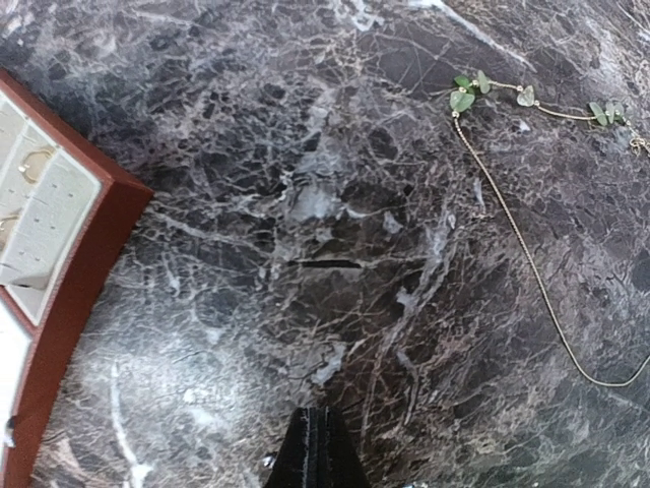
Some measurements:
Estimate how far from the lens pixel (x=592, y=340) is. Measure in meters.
Close to 0.097 meters.
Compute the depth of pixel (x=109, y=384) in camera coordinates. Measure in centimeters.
Roughly 10.7 centimeters.
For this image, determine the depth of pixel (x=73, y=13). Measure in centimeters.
Somewhere near 11.3 centimeters.
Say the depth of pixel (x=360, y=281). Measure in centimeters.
The depth is 10.3 centimeters.
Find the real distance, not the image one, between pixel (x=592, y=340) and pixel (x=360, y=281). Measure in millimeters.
Best guess: 92 millimeters.
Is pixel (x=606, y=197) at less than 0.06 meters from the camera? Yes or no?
No
